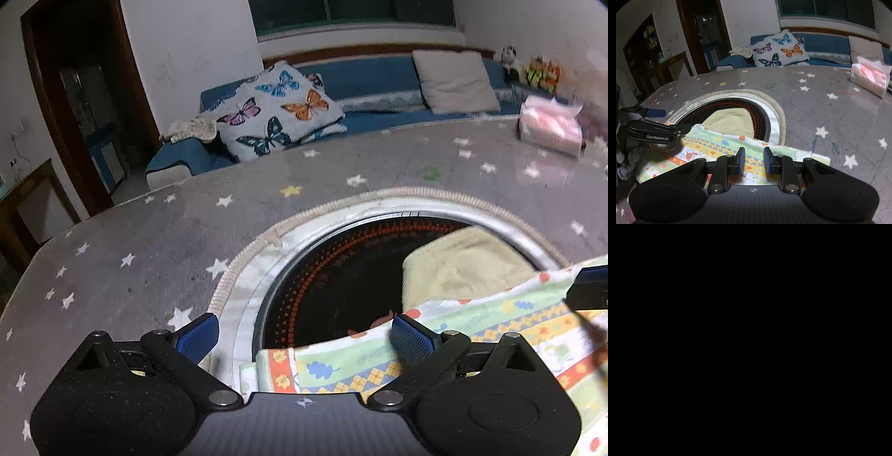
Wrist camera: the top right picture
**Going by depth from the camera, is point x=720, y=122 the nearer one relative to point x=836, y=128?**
No

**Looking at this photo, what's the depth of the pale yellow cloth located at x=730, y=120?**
~9.6 inches

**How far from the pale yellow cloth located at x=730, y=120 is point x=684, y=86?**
~15.0 inches

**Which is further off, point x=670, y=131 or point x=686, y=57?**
Point x=686, y=57

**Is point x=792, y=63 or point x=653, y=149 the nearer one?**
Point x=653, y=149

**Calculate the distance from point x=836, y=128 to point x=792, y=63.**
~50.3 inches

